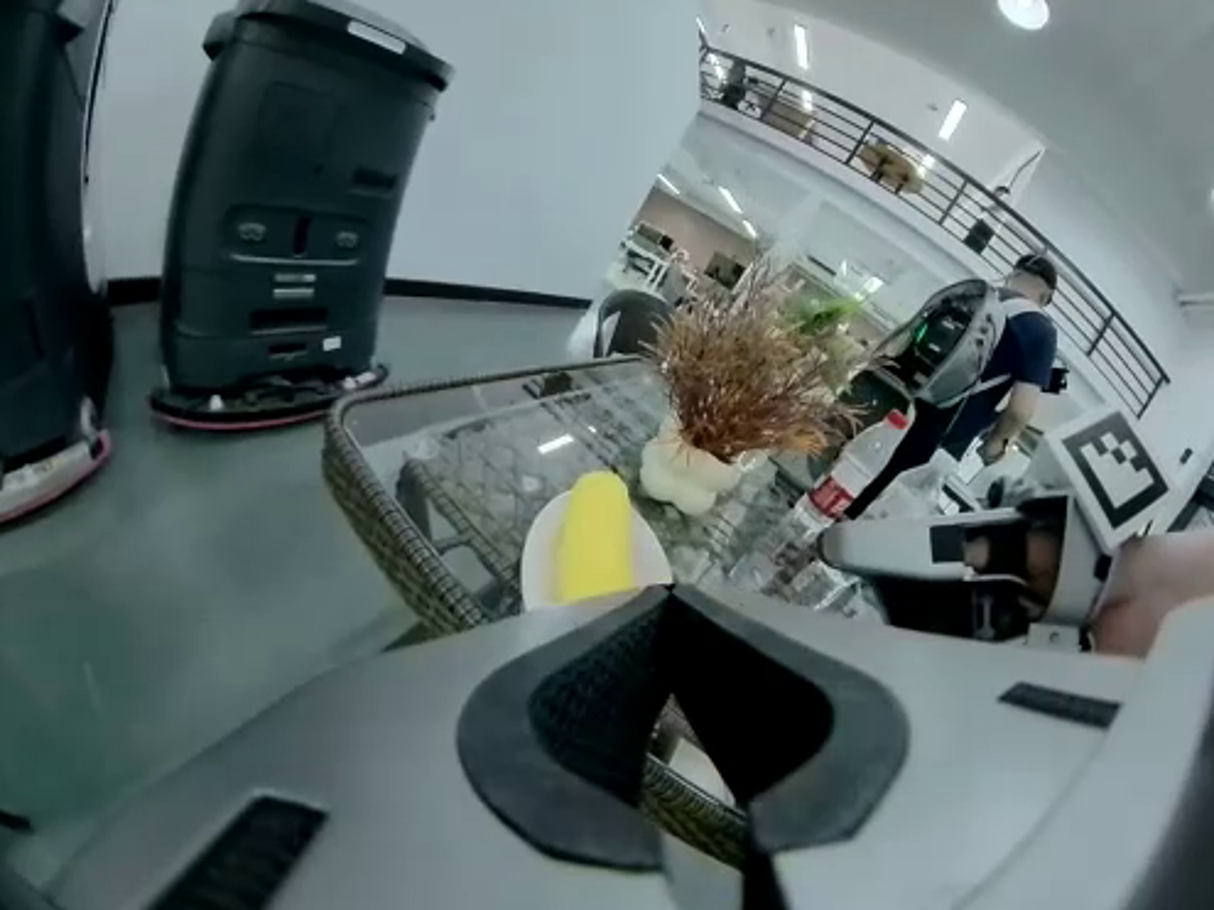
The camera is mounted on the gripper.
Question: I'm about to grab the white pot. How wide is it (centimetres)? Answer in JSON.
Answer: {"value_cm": 9.5}

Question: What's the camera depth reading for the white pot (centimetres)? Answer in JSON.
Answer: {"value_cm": 38.7}

